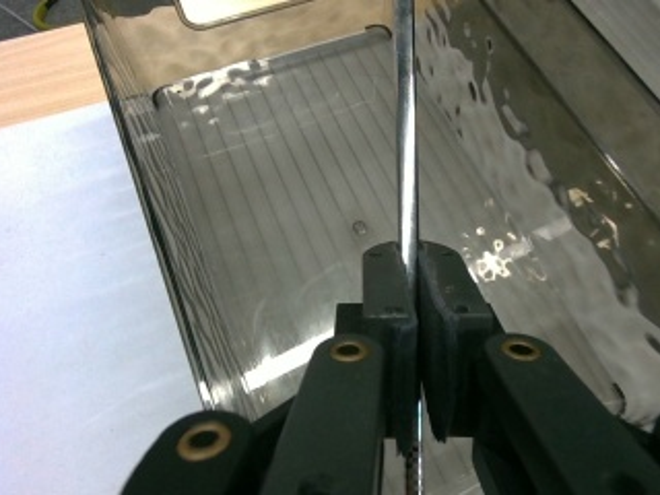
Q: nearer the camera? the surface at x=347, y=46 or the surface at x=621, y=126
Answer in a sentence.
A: It looks like the surface at x=621, y=126 is nearer.
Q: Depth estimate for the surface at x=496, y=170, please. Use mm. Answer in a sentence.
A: It's 220 millimeters away.
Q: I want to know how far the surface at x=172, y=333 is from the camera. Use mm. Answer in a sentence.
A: I'd estimate 208 millimeters.
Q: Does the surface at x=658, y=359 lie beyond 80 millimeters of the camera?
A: Yes
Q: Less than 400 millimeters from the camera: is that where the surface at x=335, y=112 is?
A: Yes
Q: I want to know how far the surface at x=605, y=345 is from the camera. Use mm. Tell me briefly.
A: Somewhere near 189 millimeters.
